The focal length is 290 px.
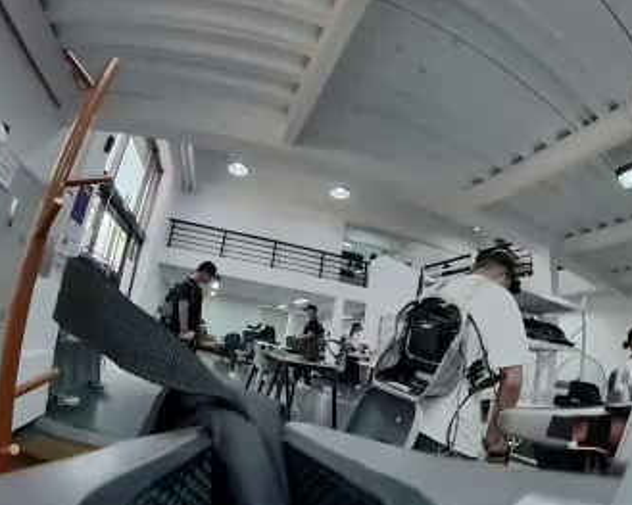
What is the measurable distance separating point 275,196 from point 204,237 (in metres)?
1.89

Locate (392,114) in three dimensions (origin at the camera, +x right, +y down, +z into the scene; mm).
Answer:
(607, -1054, 2168)

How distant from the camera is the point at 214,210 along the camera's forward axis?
20.353 feet

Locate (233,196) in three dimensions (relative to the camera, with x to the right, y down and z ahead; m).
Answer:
(-1.842, -1.301, 6.377)

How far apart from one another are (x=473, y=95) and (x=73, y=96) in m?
3.05

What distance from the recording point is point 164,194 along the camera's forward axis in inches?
222.76

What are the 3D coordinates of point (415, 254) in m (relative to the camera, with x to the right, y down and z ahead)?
(2.601, 0.026, 7.598)

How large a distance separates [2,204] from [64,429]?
1645 mm

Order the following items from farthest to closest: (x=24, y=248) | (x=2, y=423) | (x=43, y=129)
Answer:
(x=43, y=129) > (x=24, y=248) > (x=2, y=423)

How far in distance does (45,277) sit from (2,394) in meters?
1.79

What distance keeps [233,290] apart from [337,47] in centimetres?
579.2

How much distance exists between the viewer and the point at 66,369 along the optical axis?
1743 mm

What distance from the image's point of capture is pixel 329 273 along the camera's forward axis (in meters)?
6.81

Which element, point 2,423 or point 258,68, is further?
point 258,68

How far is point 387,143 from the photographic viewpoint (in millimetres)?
2503

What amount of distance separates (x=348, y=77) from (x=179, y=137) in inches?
53.32

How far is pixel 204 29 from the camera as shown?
1489 mm

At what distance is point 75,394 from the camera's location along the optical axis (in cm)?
187.5

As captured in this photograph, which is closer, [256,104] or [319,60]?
[319,60]

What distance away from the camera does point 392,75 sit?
1.82 meters

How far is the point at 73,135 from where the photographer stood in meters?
0.41

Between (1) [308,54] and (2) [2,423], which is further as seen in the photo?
(1) [308,54]

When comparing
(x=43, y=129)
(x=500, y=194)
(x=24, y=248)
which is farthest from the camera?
(x=500, y=194)
